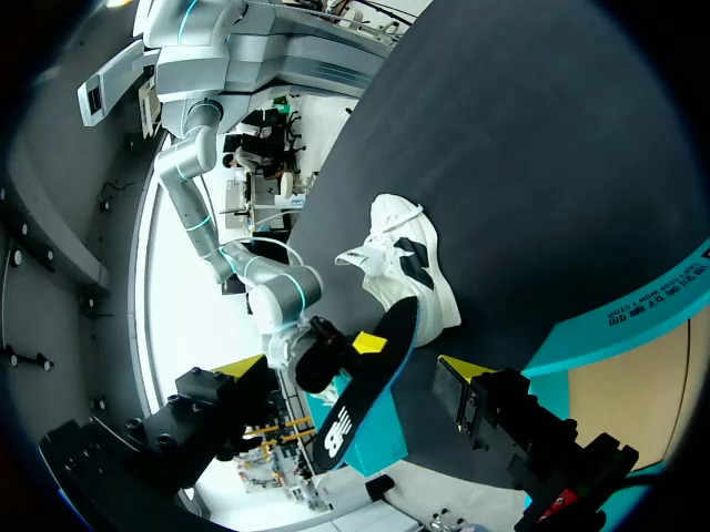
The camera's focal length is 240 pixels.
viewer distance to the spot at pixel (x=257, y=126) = 3083 mm
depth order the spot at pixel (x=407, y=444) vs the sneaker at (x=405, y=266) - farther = the spot at pixel (x=407, y=444)
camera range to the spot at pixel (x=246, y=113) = 641 mm
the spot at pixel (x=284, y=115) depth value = 3527 mm
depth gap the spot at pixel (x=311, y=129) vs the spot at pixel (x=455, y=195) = 2602 mm
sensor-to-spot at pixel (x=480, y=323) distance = 320 mm
